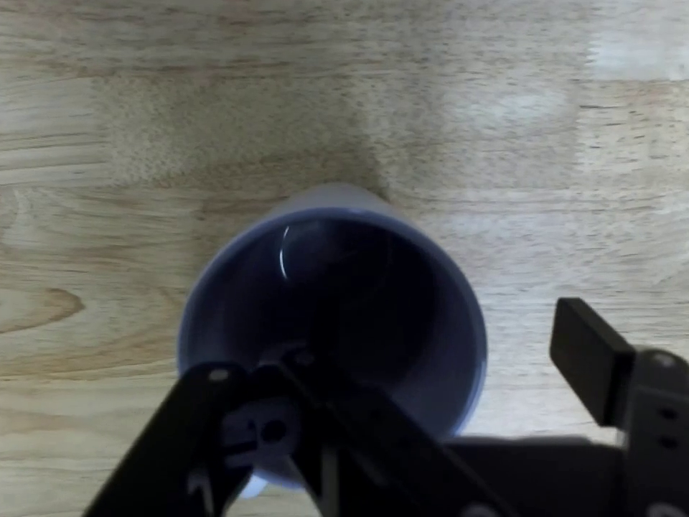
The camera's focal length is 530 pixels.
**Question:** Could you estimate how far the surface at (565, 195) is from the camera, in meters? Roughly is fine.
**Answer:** 0.26 m

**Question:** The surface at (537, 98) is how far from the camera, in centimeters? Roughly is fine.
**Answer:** 25 cm

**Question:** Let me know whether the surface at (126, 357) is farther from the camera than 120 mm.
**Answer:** yes

